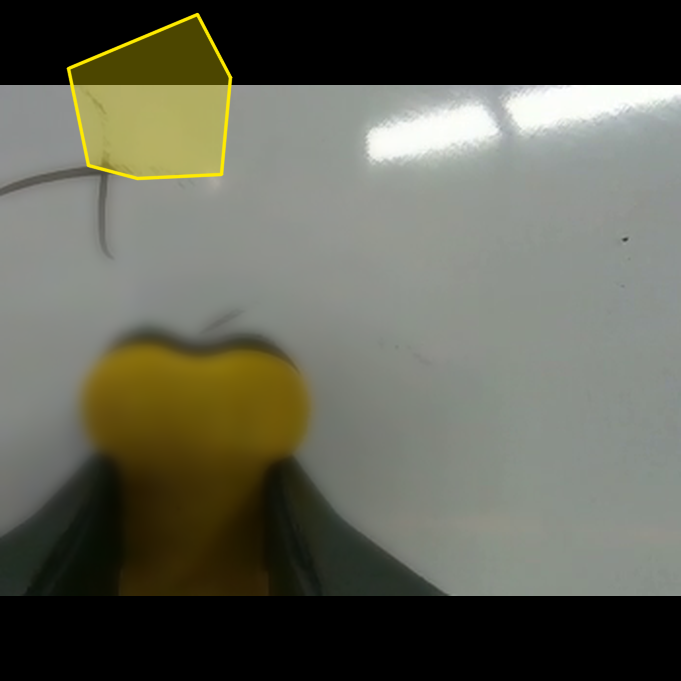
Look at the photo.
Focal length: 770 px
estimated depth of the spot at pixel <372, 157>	14.0cm.
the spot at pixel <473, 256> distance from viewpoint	14.6cm.
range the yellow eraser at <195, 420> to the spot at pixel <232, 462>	1.0cm.
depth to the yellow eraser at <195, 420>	13.4cm.
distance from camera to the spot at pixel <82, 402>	13.3cm.
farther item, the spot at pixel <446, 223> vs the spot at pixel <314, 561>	The spot at pixel <446, 223>.
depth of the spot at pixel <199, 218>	14.0cm.
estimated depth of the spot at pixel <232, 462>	13.6cm.
